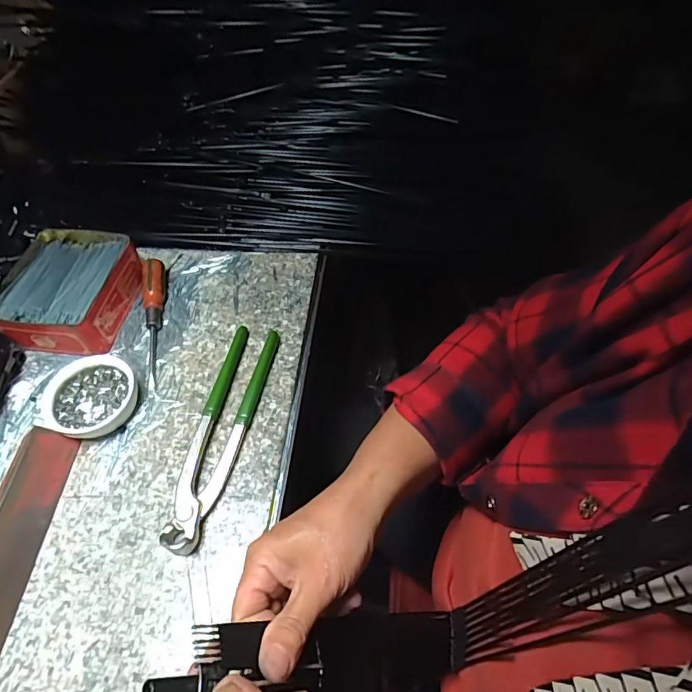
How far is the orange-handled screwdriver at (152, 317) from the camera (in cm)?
43.8
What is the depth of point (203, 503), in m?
0.370
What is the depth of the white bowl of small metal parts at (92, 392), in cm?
39.1
